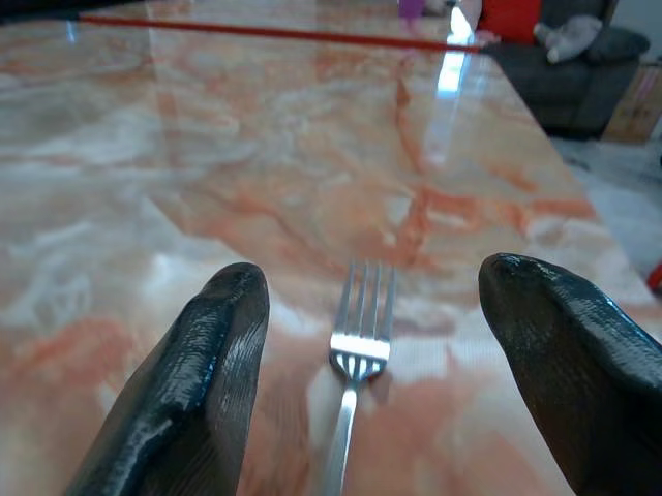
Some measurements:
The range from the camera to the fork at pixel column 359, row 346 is 17 centimetres.
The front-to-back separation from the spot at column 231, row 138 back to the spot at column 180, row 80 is 15 centimetres.
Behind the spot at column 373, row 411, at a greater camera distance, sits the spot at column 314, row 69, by 42 centimetres.
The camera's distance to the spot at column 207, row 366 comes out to 6 centimetres.
